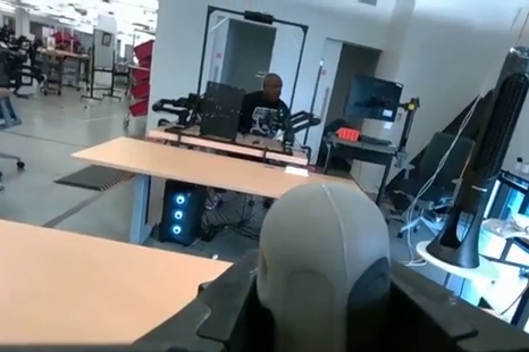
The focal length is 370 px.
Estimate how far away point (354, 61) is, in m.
5.054
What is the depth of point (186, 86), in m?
4.361
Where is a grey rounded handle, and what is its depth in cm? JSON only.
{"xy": [325, 267], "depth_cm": 7.3}
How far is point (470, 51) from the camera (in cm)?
393.6
